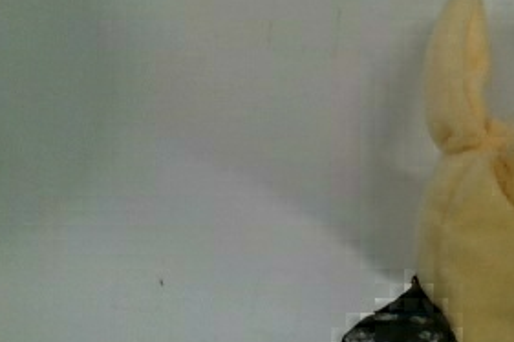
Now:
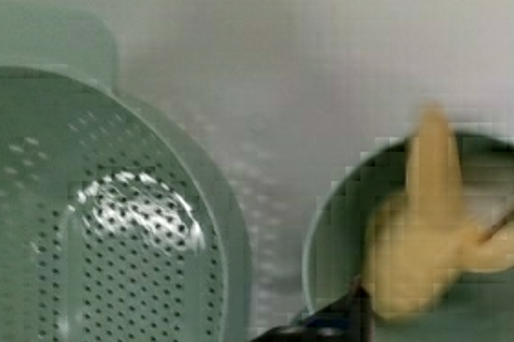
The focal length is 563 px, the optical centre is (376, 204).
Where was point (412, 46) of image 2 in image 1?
out of view
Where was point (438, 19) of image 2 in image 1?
out of view
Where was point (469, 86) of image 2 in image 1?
out of view
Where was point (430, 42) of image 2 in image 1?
out of view
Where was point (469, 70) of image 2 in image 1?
out of view
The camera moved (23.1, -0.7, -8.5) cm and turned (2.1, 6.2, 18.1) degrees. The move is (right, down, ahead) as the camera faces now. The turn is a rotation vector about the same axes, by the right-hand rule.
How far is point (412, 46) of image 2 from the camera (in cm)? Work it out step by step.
Same point in image 1: out of view, so can't triangulate
Estimated depth: about 31.8 cm
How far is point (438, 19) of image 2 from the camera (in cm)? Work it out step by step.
Same point in image 1: out of view, so can't triangulate
Estimated depth: about 32.0 cm
